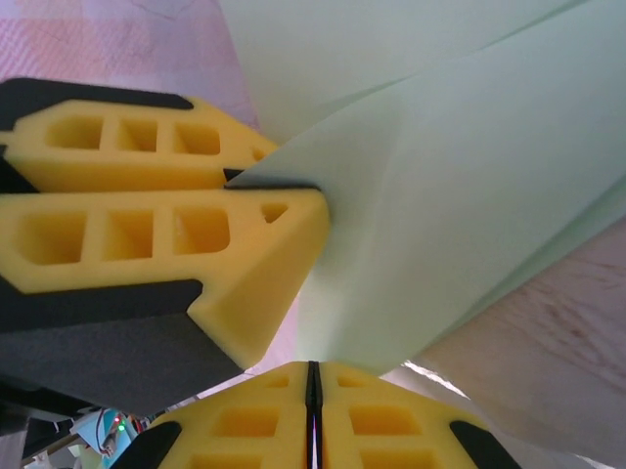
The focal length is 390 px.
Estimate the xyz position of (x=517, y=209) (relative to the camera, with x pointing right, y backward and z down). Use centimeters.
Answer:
(3.2, -5.9, -0.4)

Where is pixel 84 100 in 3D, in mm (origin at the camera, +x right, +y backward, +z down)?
(-48, -81, -29)

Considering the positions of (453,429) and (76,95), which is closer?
(453,429)

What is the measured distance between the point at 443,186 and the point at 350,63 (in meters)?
0.030

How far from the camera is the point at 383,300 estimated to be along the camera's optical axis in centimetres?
8.7

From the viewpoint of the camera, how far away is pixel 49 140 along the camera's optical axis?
0.073 meters

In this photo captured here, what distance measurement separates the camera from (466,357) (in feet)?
0.258

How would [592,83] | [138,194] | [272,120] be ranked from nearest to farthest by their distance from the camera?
[592,83]
[138,194]
[272,120]

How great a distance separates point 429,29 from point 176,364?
7.3cm

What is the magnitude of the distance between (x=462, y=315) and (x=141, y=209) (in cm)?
6.3

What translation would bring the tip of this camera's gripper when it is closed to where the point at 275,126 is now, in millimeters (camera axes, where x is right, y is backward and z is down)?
(-10, -5, -63)

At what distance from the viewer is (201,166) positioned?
0.077 meters

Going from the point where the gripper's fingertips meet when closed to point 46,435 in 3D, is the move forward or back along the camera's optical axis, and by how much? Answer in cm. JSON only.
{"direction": "forward", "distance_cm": 25.8}

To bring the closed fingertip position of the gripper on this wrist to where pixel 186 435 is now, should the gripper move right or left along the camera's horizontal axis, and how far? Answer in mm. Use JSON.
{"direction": "left", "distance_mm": 21}

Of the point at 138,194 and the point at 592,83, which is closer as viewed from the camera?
the point at 592,83

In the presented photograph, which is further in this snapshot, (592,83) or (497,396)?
(497,396)

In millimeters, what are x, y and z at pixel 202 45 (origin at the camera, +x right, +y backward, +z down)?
(-30, -109, -55)

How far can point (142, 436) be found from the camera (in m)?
0.059

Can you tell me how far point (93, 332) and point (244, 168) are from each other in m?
0.041

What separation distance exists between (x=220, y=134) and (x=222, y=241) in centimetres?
2.5

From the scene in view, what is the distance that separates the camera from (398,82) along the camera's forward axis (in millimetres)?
67

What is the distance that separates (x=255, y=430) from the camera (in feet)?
0.233

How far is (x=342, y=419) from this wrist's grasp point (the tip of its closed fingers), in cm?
3.0

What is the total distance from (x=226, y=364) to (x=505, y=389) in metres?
0.055

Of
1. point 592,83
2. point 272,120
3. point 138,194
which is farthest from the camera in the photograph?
point 272,120

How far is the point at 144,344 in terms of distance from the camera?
2.44 inches

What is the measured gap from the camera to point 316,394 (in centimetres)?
7.9
